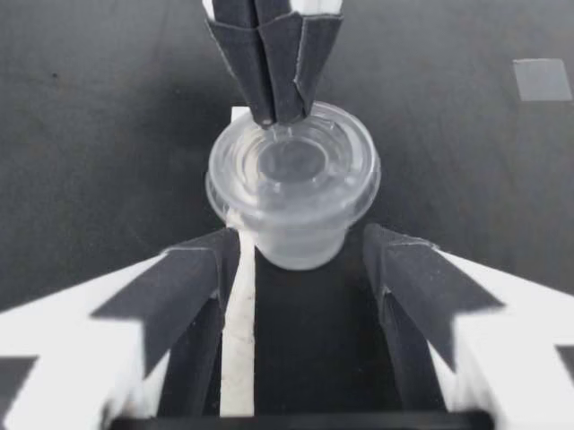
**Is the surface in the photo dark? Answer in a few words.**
Yes, it is dark.

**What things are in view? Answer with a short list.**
Clear round plastic object, gripper fingers, white strip, small grey square, dark surface

**Where along the depth axis is point (384, 144), counting from the camera?**
roughly 0.191 meters

**camera to point (261, 345) distance pls**
roughly 0.164 meters

**Work out how far point (75, 116) is from the thin white strip located at (238, 331).**
roughly 0.093 meters

**what depth is the thin white strip located at (238, 331) at**
roughly 0.165 meters

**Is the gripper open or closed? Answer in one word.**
Open

